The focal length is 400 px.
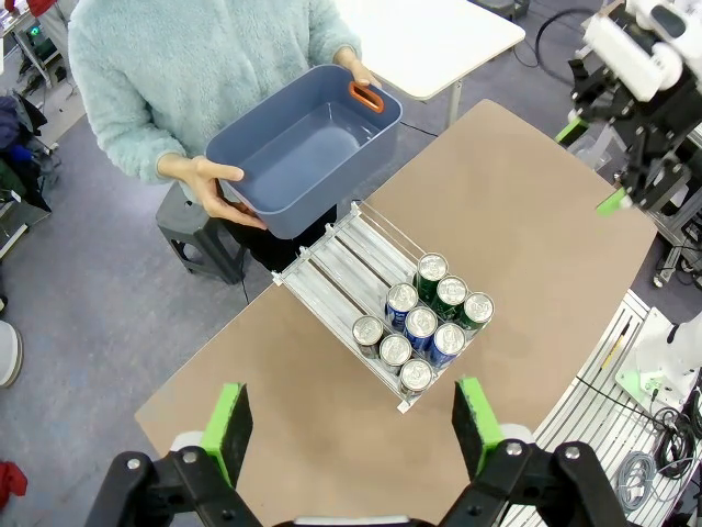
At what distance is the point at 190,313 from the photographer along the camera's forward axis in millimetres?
1761

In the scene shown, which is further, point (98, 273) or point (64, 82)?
point (64, 82)

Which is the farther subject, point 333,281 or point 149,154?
point 333,281

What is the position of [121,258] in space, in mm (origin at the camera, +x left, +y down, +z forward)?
(1259, -42, 1904)

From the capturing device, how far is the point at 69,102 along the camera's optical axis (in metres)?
2.580

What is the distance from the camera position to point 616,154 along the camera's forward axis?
6.636ft

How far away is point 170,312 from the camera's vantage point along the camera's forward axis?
5.794ft

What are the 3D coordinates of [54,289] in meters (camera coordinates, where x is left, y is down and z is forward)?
(1.740, 0.134, 1.843)

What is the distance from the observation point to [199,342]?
67.05 inches

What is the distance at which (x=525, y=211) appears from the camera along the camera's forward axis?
0.842 m

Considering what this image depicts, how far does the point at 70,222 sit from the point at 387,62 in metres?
2.125

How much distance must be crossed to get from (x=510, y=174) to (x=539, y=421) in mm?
565

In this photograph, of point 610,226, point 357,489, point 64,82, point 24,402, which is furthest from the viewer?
point 64,82

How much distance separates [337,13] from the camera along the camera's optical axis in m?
0.677

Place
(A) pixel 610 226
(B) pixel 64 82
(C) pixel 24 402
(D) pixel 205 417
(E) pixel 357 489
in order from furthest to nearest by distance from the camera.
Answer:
(B) pixel 64 82
(C) pixel 24 402
(A) pixel 610 226
(D) pixel 205 417
(E) pixel 357 489

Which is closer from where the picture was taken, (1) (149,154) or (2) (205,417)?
(1) (149,154)

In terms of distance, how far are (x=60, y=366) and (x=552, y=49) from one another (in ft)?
12.606

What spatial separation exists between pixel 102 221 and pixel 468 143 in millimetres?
2081

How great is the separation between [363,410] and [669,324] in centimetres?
86.0

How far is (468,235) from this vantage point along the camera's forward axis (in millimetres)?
827

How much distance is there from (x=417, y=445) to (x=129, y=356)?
1.569 metres

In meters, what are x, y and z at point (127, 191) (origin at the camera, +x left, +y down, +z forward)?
(1.351, -0.449, 2.087)

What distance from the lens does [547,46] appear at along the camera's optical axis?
2434 mm
